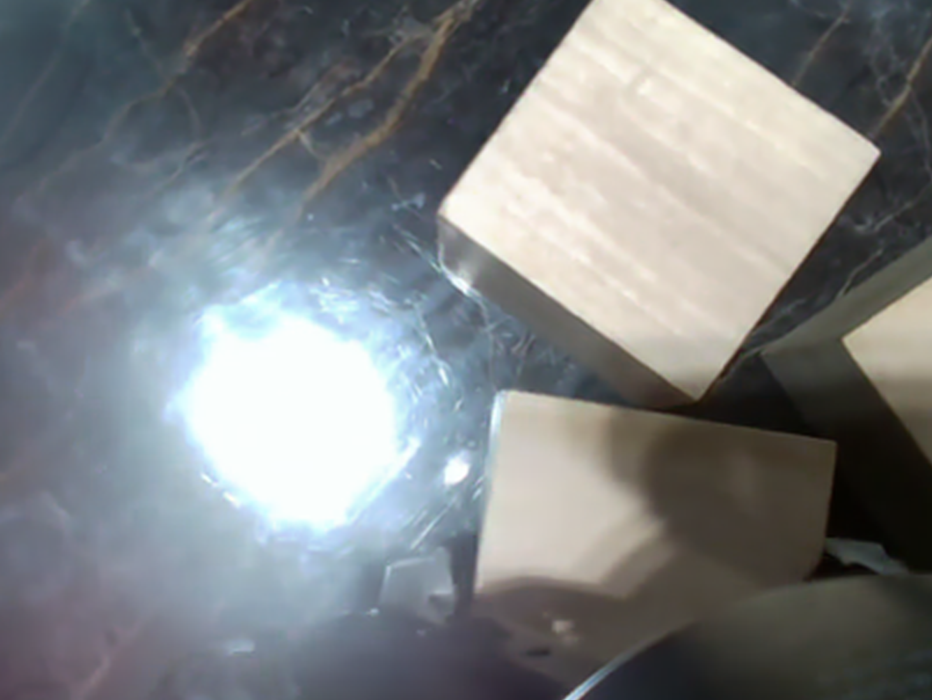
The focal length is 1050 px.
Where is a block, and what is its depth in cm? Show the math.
Position in the image: (661, 177)
Endpoints: (515, 105), (776, 291)
Span in the image = sqrt((776 - 515)^2 + (291 - 105)^2) = 320 px
Actual span ≈ 6.0 cm
Distance from the camera = focal length * actual span / span in the image = 1050 * 6.0 / 320 = 19.7 cm
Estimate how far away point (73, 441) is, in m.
0.25
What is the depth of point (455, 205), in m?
0.20
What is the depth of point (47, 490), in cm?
25.2
